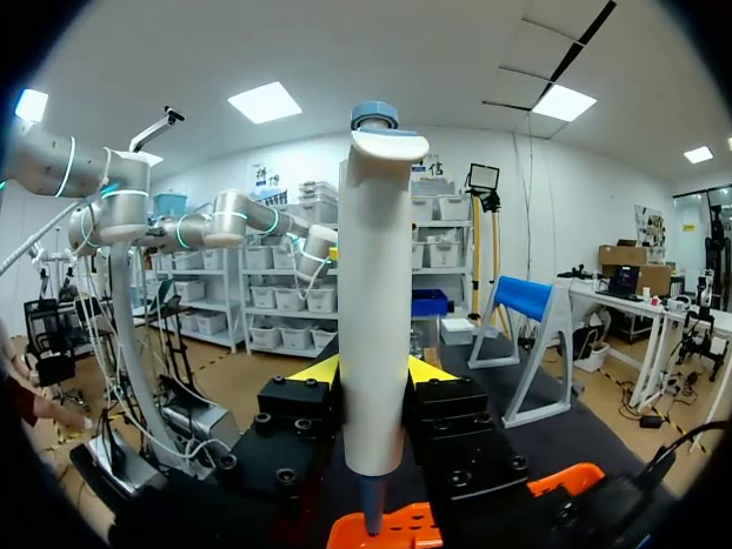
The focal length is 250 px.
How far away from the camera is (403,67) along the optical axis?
4.956 ft

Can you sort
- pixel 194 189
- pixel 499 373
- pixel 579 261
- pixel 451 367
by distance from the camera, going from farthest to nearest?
pixel 194 189 → pixel 579 261 → pixel 451 367 → pixel 499 373

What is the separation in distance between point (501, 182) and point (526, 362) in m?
2.526

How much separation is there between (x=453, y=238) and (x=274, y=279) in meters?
2.099

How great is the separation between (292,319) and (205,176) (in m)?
2.618

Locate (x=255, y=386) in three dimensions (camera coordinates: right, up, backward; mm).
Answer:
(-955, -968, -1841)

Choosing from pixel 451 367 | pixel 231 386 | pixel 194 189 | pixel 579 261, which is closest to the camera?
pixel 451 367

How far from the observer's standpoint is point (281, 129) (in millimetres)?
2527

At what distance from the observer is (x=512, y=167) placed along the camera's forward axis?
239.7cm

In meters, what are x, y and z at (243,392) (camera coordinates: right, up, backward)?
(-1.025, -0.980, -1.714)

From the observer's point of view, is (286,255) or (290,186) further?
(290,186)

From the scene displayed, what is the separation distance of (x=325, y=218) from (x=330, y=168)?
805 millimetres

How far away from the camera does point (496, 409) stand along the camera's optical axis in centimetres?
41.8

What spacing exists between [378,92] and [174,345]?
12.443ft

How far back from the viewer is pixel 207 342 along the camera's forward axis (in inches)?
107.57

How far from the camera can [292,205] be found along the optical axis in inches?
91.78

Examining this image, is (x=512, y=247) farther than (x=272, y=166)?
No

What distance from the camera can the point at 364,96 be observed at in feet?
6.527

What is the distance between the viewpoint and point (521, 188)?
239.9 centimetres

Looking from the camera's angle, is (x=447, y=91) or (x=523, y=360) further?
(x=447, y=91)

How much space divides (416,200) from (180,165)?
3.705 metres

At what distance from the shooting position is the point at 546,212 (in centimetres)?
236.4

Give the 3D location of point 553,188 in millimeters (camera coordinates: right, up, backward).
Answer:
(2348, 1066, -2318)
